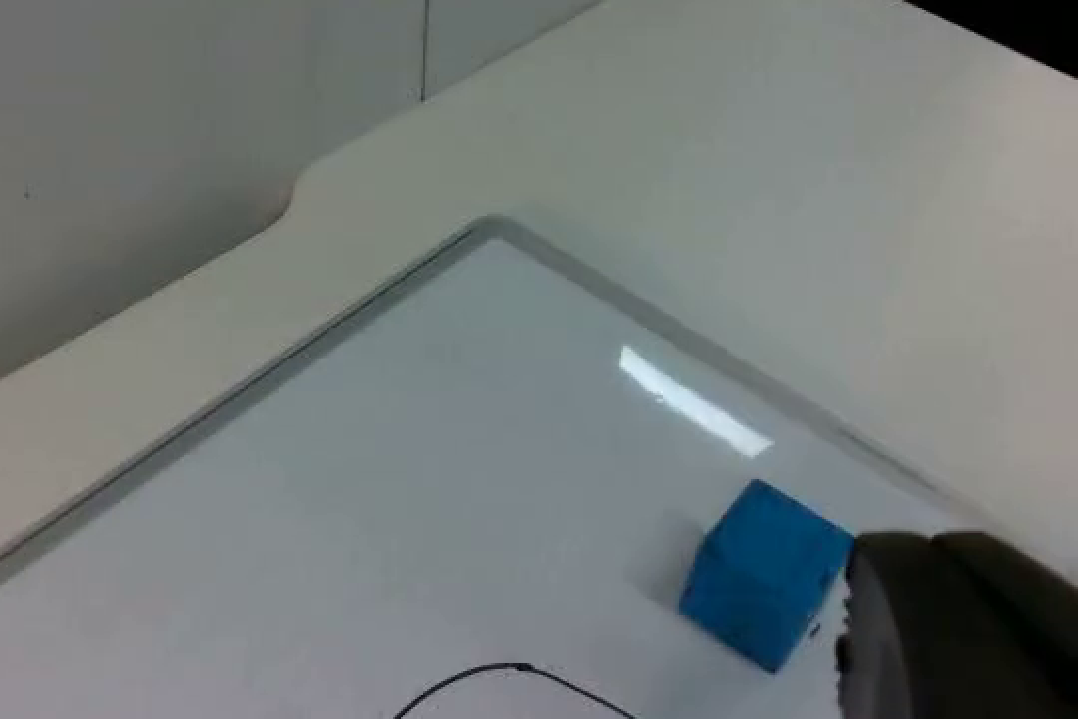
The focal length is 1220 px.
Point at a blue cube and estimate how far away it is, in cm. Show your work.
Pixel: (769, 564)
Opposite edges: (719, 640), (805, 507)
Span in the image = √((805 − 719)² + (640 − 507)²) = 158 px
Physical span ≈ 7.0 cm
Depth = focal length × physical span ÷ span in the image = 1220 × 7.0 ÷ 158 = 54.1 cm
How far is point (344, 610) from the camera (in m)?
0.541
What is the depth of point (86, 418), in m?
0.618
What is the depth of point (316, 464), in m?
0.597
